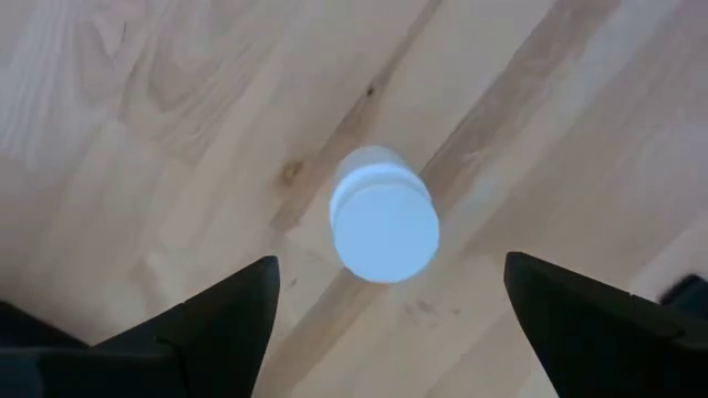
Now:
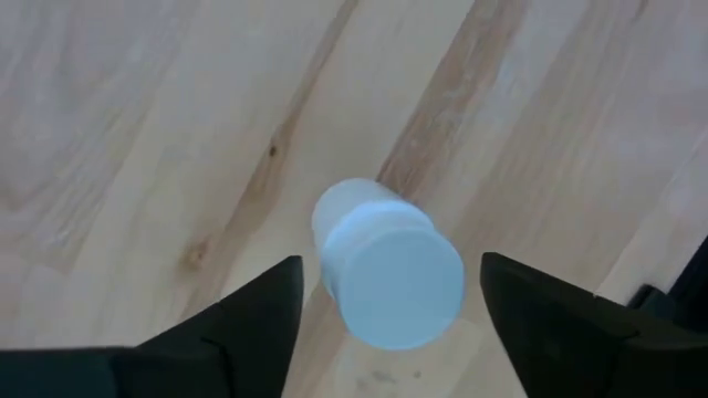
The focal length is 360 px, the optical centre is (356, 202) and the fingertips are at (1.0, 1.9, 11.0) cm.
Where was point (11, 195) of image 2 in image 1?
[161, 98]
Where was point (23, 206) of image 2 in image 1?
[169, 108]
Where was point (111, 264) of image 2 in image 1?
[225, 168]
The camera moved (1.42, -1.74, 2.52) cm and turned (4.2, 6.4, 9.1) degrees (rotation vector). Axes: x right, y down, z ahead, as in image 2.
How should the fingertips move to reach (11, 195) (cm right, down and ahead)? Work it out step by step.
Match in image 1: (161, 98)
Lens distortion: small
Without the rotation = (161, 98) rotated by (-4.2, -6.4, -9.1) degrees = (96, 156)
Disparity in x = 96 - 11 = 85 px
Pixels from centre = 96 - 356 = -260 px
Depth = (focal length * move right - pixels from centre * move ahead) / disparity = (360 * 1.42 - (-260) * 2.52) / 85 = (511.2 - (-655.2)) / 85 = 1166.4 / 85 = 13.7 cm
Right of the camera ~ -13.3 cm
Down from the camera ~ -0.3 cm
From the fingertips = (right, down, depth) - fingertips = (-13.3, -0.3, 13.7) - (1.0, 1.9, 11.0) = (-14.3, -2.2, 2.7) cm
Between the fingers? no
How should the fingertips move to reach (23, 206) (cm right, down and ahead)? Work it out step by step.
Match in image 1: (169, 108)
Lens distortion: small
Without the rotation = (169, 108) rotated by (-4.2, -6.4, -9.1) degrees = (106, 166)
Disparity in x = 106 - 23 = 83 px
Pixels from centre = 106 - 356 = -250 px
Depth = (focal length * move right - pixels from centre * move ahead) / disparity = (360 * 1.42 - (-250) * 2.52) / 83 = (511.2 - (-630)) / 83 = 1141.2 / 83 = 13.7 cm
Right of the camera ~ -12.9 cm
Down from the camera ~ 0.1 cm
From the fingertips = (right, down, depth) - fingertips = (-12.9, 0.1, 13.7) - (1.0, 1.9, 11.0) = (-13.9, -1.8, 2.7) cm
Between the fingers? no
